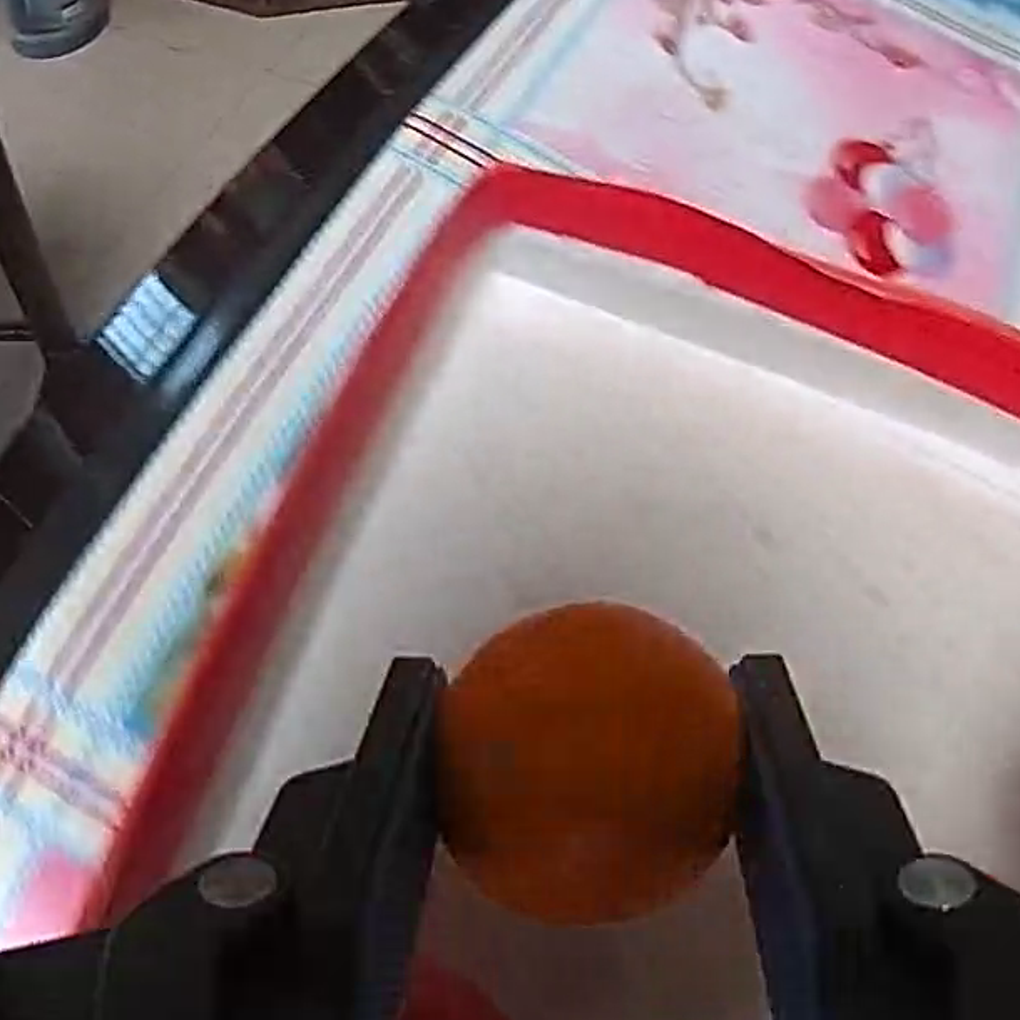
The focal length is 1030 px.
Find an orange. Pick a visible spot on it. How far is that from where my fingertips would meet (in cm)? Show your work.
Where the fingertips would meet: at (578, 690), depth ≈ 13.1 cm
Orange: at (592, 759), depth ≈ 9.7 cm
Forward = object depth − fingertip depth = 9.7 − 13.1 = -3.4 cm
Right of the fingertips ≈ 0.1 cm
Down from the fingertips ≈ -0.2 cm
Distance = √(forward² + right² + down²) = √((-3.4)² + 0.1² + (-0.2)²) = 3.4 cm
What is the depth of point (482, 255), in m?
0.190
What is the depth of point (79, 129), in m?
1.195
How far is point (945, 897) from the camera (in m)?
0.075
